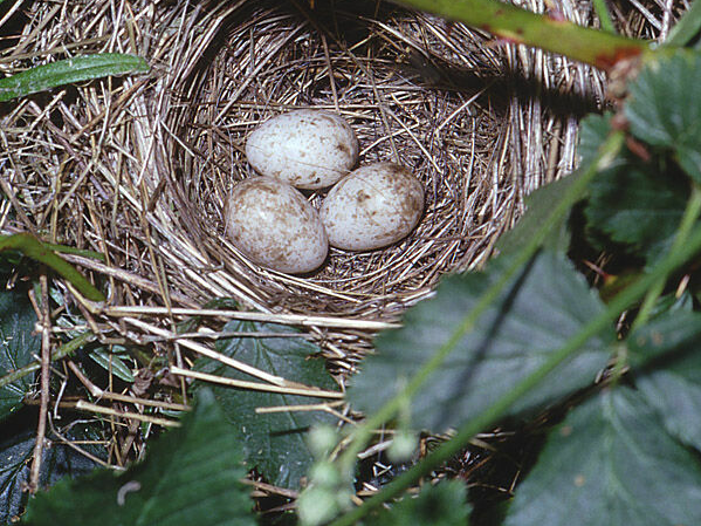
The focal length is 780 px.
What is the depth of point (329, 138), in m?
0.154
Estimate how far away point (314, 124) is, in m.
0.153
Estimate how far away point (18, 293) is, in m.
0.122
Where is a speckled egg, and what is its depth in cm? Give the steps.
Position in the image: (303, 148)
Edge pixels: (245, 148), (357, 149)
Size in the image = √((357 − 245)² + (149 − 148)²) = 112 px
Real size ≈ 2.2 cm
Distance from the camera = focal length × real size / size in the image = 780 × 2.2 / 112 = 15.3 cm
